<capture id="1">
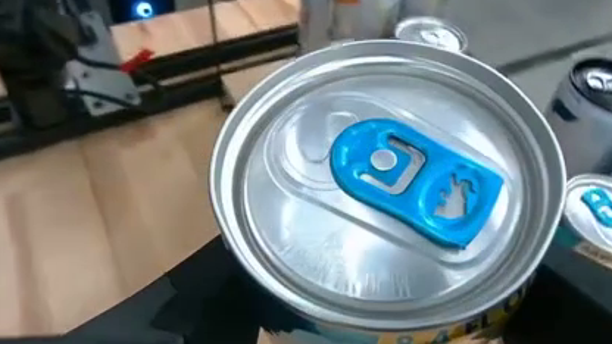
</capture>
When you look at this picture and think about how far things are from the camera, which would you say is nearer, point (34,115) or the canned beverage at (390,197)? I'd say the canned beverage at (390,197).
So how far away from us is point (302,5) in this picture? Point (302,5) sits about 43.3cm away.
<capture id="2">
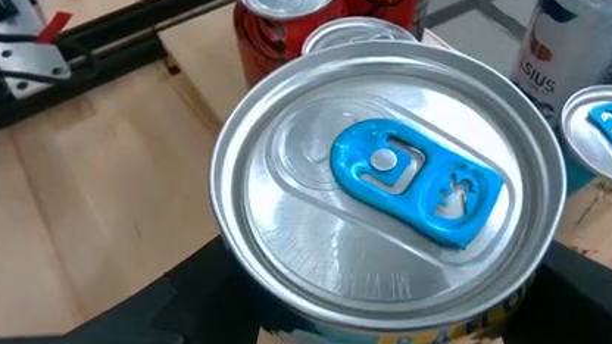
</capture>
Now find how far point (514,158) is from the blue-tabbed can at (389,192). roughly 2.0cm
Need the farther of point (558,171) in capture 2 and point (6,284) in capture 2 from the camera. It would be point (6,284) in capture 2.
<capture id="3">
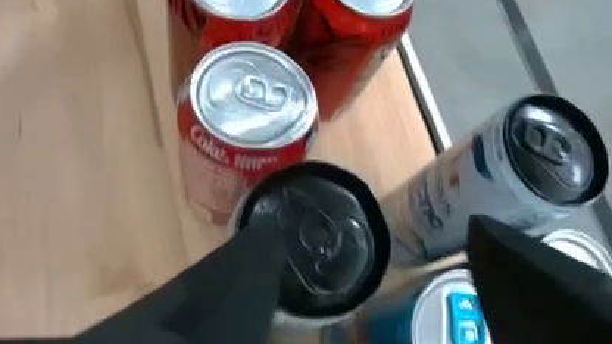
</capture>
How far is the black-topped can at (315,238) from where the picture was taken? 16.3cm from the camera.
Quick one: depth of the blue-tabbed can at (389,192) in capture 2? It's about 6.7cm away.
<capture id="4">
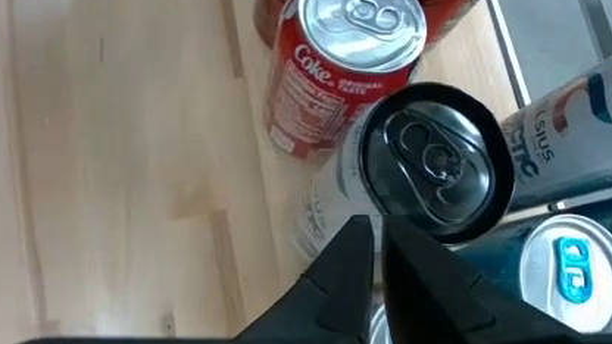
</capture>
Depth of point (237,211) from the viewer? That's 33.7cm.
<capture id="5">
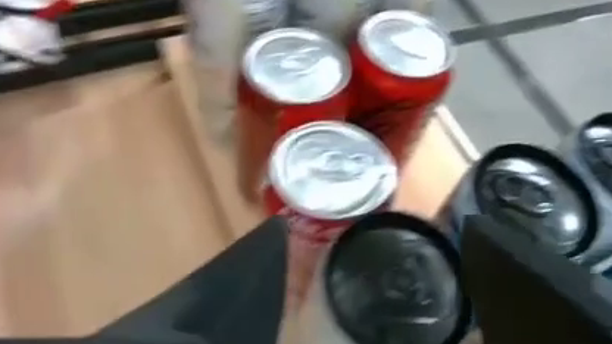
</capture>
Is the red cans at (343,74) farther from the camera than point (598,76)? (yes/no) no
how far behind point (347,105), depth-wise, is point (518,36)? Estimated 161.0cm.
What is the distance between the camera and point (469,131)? About 156.7cm from the camera.
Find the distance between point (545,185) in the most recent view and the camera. About 18.9cm from the camera.
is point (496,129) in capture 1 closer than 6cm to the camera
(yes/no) no
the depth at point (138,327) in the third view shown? Estimated at 6.3cm.
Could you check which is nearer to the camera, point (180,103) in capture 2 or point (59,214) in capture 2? It's point (59,214) in capture 2.
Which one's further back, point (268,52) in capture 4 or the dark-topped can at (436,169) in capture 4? The farther one is point (268,52) in capture 4.
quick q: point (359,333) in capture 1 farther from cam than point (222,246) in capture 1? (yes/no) no
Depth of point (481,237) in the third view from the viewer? Roughly 9.8cm.
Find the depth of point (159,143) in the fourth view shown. The camera is 33.8cm from point (159,143) in the fourth view shown.
